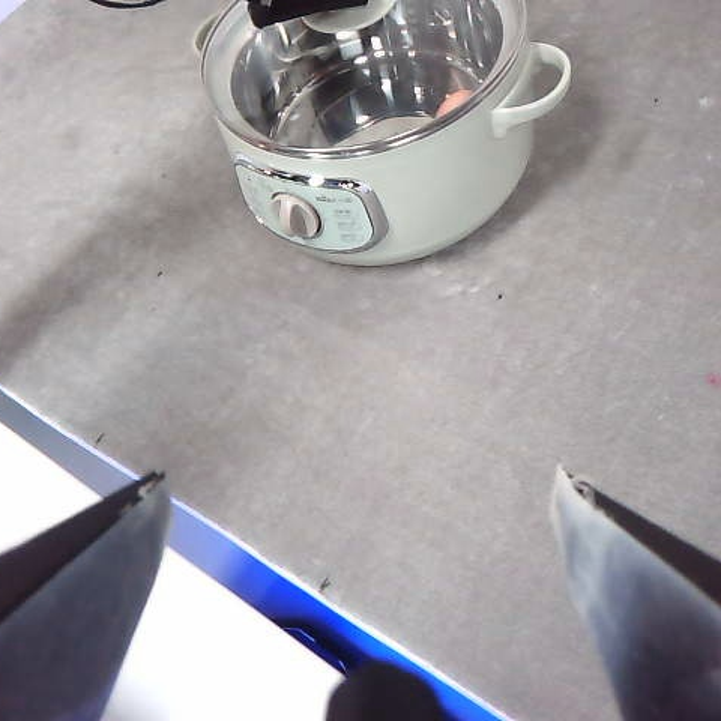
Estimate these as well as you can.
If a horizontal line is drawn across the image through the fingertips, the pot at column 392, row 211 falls above it.
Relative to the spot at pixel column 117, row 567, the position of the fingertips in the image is higher.
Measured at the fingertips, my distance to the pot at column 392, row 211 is 36.6 cm.
